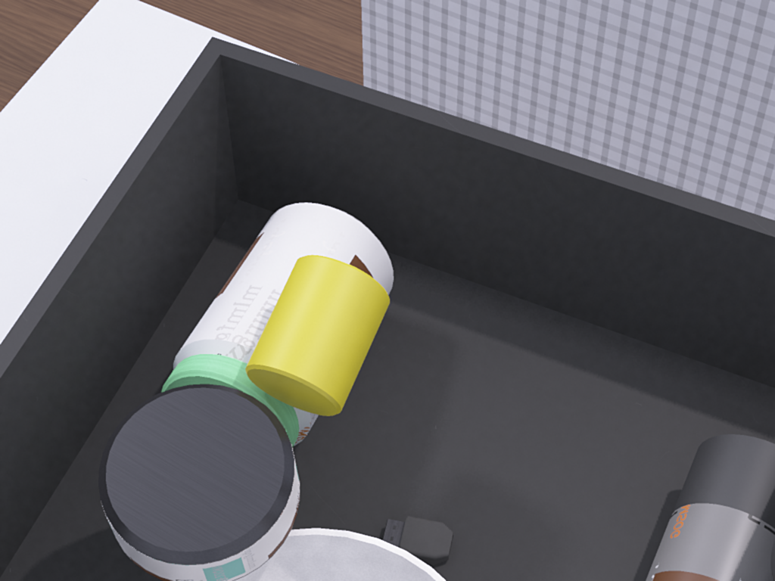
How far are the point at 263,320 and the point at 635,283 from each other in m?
0.193

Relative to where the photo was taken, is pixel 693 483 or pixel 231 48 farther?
pixel 231 48

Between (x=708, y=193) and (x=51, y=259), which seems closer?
(x=51, y=259)

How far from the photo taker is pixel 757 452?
0.799m

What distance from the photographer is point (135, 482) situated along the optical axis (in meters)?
0.741

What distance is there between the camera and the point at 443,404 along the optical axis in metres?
0.886

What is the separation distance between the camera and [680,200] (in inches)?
32.02

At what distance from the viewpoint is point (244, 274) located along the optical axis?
84.3cm

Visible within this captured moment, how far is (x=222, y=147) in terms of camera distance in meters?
0.915

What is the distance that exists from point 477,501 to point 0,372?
244mm

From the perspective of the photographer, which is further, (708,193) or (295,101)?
(708,193)

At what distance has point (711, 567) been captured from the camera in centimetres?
76.6

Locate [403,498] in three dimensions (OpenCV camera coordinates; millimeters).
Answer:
(8, 103, 854)

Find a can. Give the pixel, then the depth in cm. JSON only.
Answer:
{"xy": [200, 484], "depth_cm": 73.9}

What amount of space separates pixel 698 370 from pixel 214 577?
294mm

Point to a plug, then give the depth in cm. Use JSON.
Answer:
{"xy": [421, 539], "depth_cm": 83.0}

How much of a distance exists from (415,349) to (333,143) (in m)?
0.116

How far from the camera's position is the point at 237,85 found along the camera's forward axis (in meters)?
0.884

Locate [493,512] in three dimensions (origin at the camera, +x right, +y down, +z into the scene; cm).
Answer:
(5.2, 10.9, 85.0)
